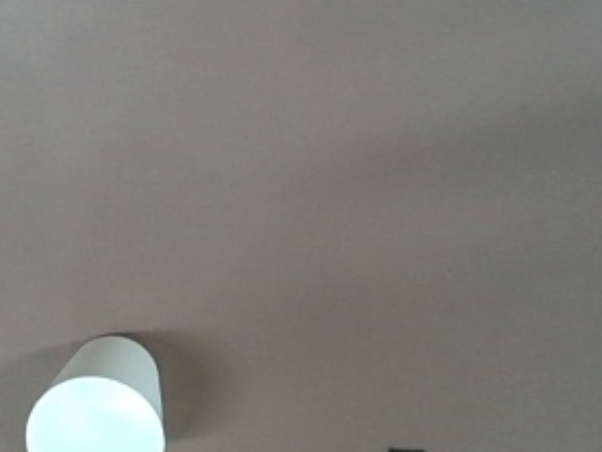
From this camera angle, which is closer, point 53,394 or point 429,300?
point 53,394

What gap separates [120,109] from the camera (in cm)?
49.3

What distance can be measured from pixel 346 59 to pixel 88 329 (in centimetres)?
23.2

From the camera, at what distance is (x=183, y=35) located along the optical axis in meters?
0.485

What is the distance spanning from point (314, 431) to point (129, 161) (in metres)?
0.213

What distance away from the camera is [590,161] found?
527mm

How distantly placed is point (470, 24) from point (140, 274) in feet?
0.814

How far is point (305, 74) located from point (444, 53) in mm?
82

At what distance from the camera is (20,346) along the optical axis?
0.529 m

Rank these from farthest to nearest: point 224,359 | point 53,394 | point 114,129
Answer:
point 224,359, point 114,129, point 53,394

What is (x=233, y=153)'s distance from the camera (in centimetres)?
50.6

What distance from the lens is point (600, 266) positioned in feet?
1.790

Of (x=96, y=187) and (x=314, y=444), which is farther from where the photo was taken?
(x=314, y=444)

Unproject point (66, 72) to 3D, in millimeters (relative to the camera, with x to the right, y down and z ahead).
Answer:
(-139, -91, 484)

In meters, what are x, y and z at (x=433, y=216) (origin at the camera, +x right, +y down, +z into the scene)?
(0.079, -0.007, 0.528)

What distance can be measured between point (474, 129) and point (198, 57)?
0.169m

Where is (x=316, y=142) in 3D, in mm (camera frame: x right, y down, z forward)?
(8, -51, 509)

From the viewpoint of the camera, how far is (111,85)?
19.25 inches

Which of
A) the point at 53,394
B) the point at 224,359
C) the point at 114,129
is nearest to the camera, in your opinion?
the point at 53,394

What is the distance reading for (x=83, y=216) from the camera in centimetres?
50.9

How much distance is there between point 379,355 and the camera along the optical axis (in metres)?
0.550

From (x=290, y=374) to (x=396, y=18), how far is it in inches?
9.09

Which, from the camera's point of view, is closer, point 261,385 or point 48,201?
point 48,201
